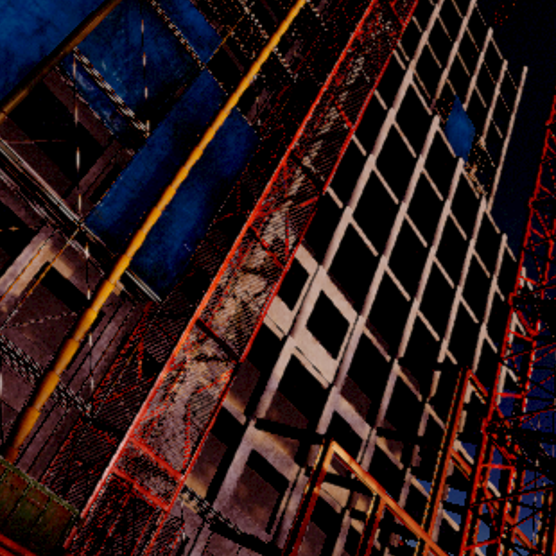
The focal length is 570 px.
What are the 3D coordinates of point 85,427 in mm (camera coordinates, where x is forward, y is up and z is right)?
(18317, -4488, -6041)

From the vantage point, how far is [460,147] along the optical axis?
151 ft

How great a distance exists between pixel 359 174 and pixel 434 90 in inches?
814

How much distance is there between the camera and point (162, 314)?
20.0 metres

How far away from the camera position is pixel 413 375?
42939 mm

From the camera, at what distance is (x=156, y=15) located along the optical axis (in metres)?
19.3

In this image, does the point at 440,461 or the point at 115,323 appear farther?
the point at 440,461

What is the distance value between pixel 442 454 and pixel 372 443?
11.8ft

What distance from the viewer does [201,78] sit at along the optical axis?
20475 mm

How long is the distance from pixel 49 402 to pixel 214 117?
438 inches

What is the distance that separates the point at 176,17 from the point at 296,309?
14.2 meters

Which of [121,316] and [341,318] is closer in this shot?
[121,316]

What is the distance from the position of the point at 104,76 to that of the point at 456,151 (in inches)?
1336

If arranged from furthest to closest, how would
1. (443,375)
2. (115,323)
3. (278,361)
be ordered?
1. (443,375)
2. (278,361)
3. (115,323)

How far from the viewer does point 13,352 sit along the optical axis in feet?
52.5

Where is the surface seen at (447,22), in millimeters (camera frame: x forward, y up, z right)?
(53335, 24498, 16090)

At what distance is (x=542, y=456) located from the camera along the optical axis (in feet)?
69.1

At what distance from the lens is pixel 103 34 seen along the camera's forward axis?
17.7 m

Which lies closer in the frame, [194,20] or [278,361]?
[194,20]

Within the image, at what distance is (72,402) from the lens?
55.6 ft

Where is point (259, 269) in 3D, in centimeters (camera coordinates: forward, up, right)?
(2123, 43, -76)

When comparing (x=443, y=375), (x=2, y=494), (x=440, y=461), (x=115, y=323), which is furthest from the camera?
(x=443, y=375)

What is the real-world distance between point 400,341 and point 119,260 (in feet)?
67.5
